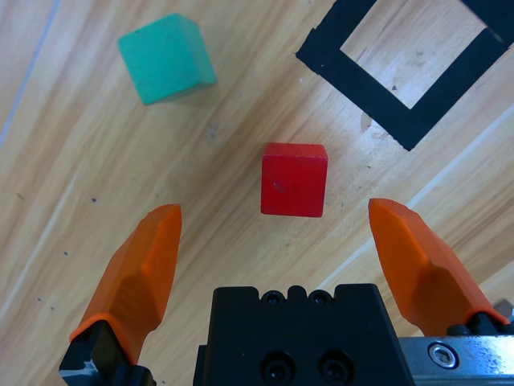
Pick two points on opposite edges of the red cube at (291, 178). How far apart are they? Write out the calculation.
Physical size ~ 3.9 cm
Edge pixels: (262, 177), (325, 181)
Apparent size = sqrt((325 - 262)**2 + (181 - 177)**2) = 63 px
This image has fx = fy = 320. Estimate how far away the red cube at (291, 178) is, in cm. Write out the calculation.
Distance = focal length * physical size / apparent size = 320 * 3.9 / 63 = 19.8 cm
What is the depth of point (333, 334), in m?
0.068
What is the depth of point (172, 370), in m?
0.323
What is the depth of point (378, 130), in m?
0.218
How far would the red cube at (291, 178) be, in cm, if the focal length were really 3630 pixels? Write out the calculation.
Distance = focal length * physical size / apparent size = 3630 * 3.9 / 63 = 224.7 cm
